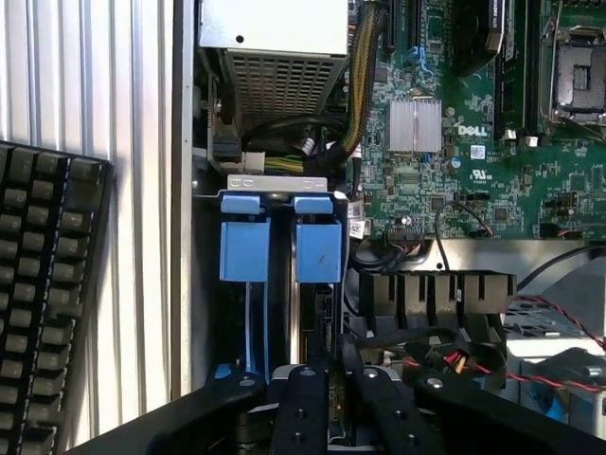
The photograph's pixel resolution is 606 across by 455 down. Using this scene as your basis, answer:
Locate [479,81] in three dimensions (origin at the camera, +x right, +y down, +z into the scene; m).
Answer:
(0.153, -0.129, 0.319)

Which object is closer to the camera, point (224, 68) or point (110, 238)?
point (224, 68)

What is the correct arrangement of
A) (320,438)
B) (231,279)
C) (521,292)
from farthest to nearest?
(521,292) > (231,279) > (320,438)

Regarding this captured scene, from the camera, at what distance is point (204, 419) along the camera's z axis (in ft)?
0.29

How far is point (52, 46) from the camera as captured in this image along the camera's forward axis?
12.02 inches

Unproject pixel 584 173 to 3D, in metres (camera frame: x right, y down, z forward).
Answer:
(0.254, -0.052, 0.332)

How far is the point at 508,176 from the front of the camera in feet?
1.06

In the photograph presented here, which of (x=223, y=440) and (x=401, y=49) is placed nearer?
(x=223, y=440)

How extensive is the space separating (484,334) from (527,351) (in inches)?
1.29

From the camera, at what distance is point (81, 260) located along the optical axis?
0.29 metres

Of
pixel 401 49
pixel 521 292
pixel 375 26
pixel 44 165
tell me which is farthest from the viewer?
pixel 521 292

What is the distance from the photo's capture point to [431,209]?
1.042 feet

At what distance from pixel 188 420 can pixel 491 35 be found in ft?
0.93

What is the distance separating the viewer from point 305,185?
16.8 cm

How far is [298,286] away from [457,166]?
20.4cm

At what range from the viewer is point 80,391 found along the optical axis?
31.2cm

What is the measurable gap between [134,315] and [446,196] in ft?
0.94

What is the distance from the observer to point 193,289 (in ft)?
0.50

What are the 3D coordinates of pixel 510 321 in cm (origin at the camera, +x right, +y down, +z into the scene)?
(16.3, 7.0, 28.9)

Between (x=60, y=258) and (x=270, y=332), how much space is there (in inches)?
7.22

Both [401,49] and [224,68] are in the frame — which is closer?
[224,68]

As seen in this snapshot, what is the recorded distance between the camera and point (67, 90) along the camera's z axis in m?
0.31

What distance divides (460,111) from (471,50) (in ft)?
0.19
